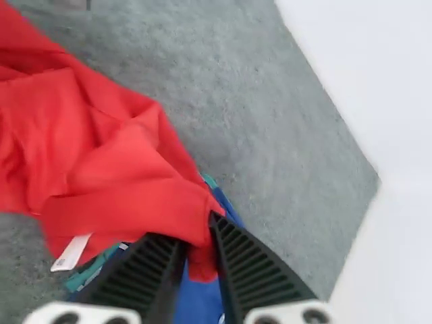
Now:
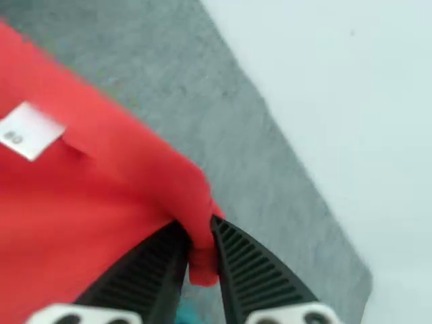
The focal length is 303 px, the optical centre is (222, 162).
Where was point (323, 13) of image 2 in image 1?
out of view
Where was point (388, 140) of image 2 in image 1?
[400, 46]
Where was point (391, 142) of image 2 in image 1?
[402, 48]
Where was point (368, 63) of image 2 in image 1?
out of view
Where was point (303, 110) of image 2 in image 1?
[319, 21]
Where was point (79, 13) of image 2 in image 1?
out of view
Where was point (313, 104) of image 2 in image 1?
[329, 14]
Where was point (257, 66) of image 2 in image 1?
out of view
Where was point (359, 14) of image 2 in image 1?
out of view
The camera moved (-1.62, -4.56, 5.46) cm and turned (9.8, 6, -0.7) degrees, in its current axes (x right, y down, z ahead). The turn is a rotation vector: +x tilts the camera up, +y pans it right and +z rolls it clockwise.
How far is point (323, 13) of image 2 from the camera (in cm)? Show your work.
Same point in image 1: out of view, so can't triangulate
Depth ≈ 29.3 cm
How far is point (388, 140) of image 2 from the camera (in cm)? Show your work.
Same point in image 1: (400, 46)
Lens distortion: small
With the camera's turn undone = (400, 46) rotated by (-9.8, -6, 0.7) degrees = (354, 108)
Shift in x = 354 − 388 = -34 px
Pixels from centre = 354 − 222 = 132 px
Depth = (focal length × move right − pixels from centre × move ahead) ÷ shift = (303 × (-1.62) − 132 × 5.46) ÷ (-34) = (-490.86 − 720.72) ÷ (-34) = -1211.58 ÷ (-34) = 35.6 cm
